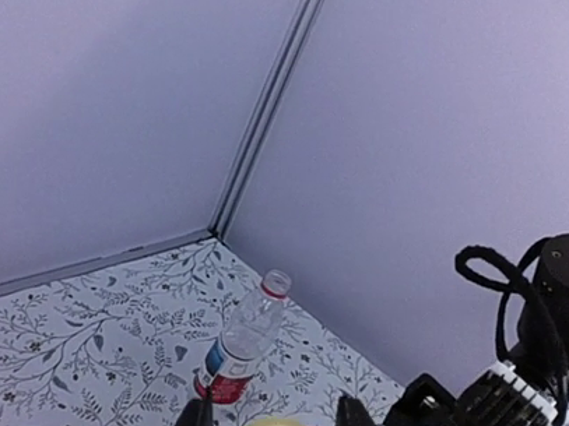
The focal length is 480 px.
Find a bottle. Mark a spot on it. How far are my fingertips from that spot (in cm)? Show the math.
Where the fingertips would meet: pixel (273, 419), depth ≈ 9.4 cm
Bottle: pixel (250, 331), depth ≈ 50.9 cm
Ahead = object depth − fingertip depth = 50.9 − 9.4 = 41.5 cm
Right of the fingertips ≈ -2.4 cm
Down from the fingertips ≈ 11.8 cm
Distance = √(ahead² + right² + down²) = √(41.5² + (-2.4)² + 11.8²) = 43.2 cm
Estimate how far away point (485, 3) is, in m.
0.676
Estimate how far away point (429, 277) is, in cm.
77.5
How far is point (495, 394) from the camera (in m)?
0.155
